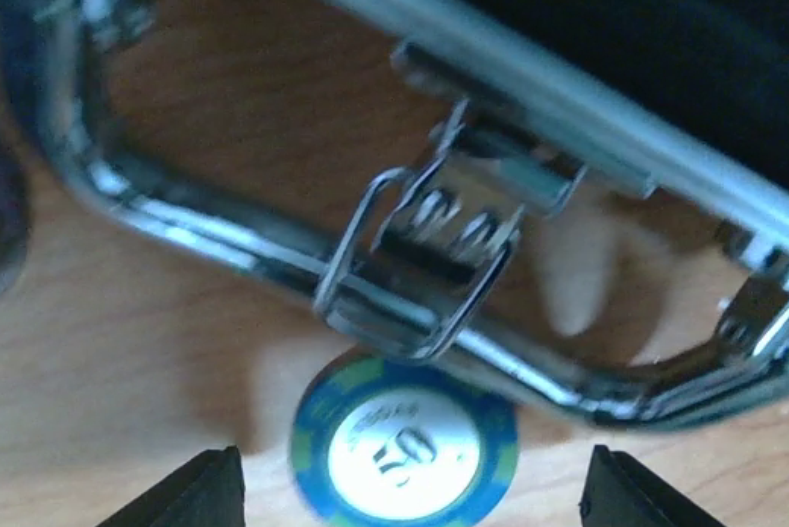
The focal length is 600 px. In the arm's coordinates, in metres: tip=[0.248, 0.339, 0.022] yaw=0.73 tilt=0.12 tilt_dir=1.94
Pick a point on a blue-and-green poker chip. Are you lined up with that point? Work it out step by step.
Blue-and-green poker chip: at (402, 451)
Spot straight below the gripper: (413, 454)
Gap right in the image: about -0.001 m
Gap up in the image: about 0.001 m
Image right, in the arm's axes = (cos(yaw), sin(yaw)) = (cos(0.73), sin(0.73)) = (0.745, 0.667)
Image up, in the arm's axes = (-sin(yaw), cos(yaw)) = (-0.667, 0.745)
Move = gap right * image right + gap up * image up = -0.001 * (0.745, 0.667) + 0.001 * (-0.667, 0.745) = (-0.001, 0.000) m
Target = tip + move = (0.248, 0.339) + (-0.001, 0.000) = (0.247, 0.339) m
Length of the move = sqrt((-0.001)^2 + 0.000^2) = 0.001 m
Lined up (within 0.02 m)? 0.001 < 0.02, so yes
